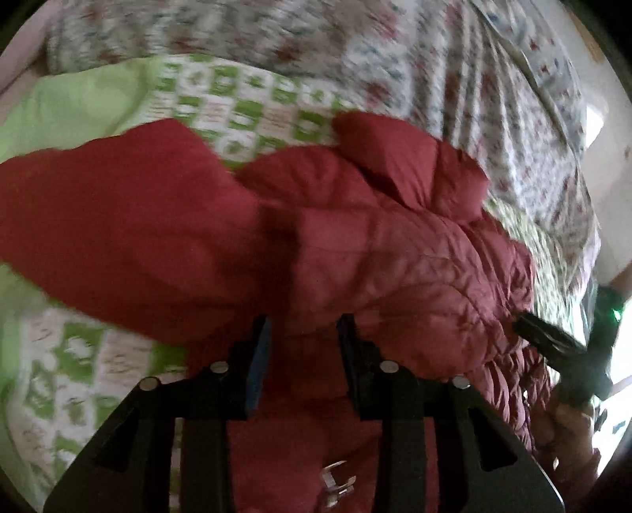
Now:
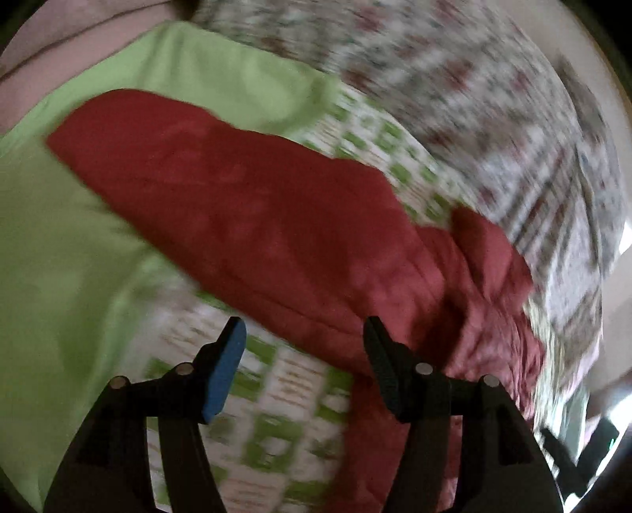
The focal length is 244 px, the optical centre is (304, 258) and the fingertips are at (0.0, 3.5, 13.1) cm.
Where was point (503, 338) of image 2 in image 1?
[430, 253]
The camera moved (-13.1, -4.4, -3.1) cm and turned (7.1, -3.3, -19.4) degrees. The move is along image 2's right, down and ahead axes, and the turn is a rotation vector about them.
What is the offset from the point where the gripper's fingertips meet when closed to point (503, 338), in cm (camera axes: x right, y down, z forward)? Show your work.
Match in image 1: (430, 253)
Lens distortion: too large to triangulate
Depth by eye ~ 19.3 cm
Right of the camera ~ 22.3 cm
Down from the camera ~ 9.0 cm
From the fingertips = (right, down, depth) - fingertips = (22.3, 9.0, 19.3) - (0.0, 3.5, 13.1) = (22.3, 5.5, 6.2) cm
Is that point where the fingertips would close? no
